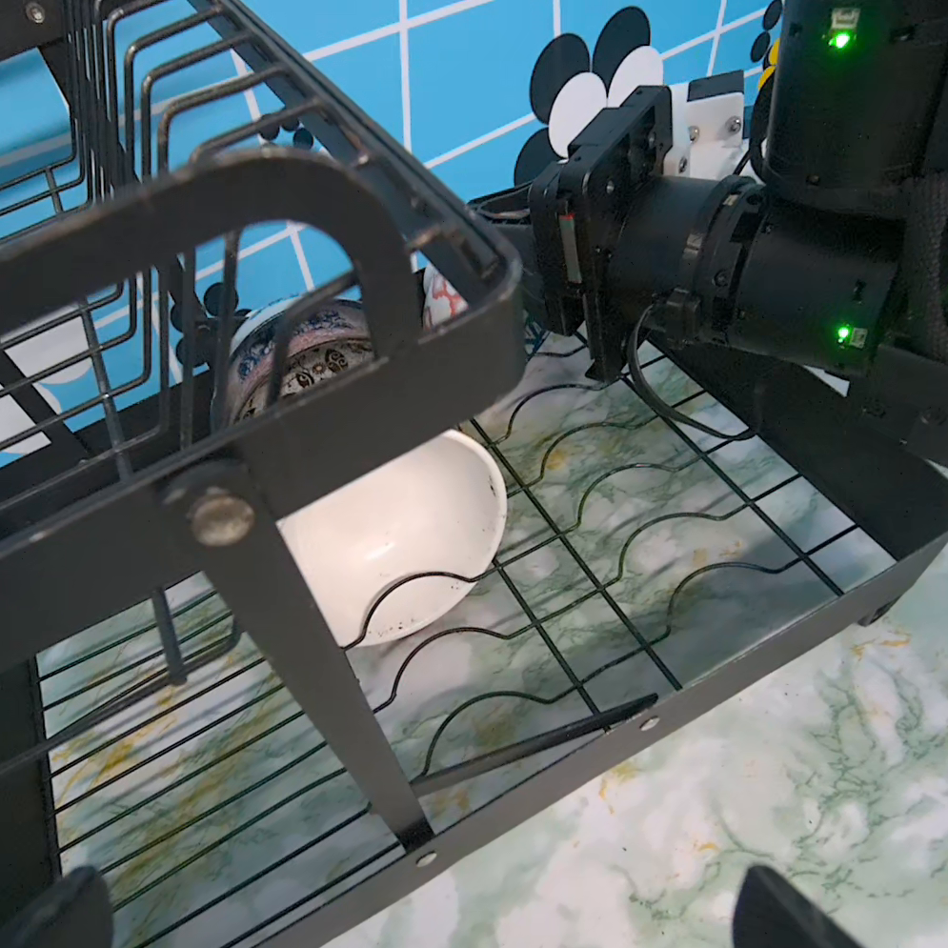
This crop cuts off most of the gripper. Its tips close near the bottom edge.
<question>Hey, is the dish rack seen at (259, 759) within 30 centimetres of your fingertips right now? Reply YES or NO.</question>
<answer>YES</answer>
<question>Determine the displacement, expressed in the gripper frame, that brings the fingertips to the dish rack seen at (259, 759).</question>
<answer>Left: 7.4 centimetres, down: 14.9 centimetres and forward: 17.8 centimetres</answer>
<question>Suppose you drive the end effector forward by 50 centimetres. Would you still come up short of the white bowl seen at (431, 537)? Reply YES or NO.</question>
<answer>NO</answer>
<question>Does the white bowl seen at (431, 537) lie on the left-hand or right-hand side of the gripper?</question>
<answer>Right</answer>
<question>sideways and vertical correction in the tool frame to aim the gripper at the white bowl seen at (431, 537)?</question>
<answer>Right: 1.3 centimetres and down: 6.3 centimetres</answer>
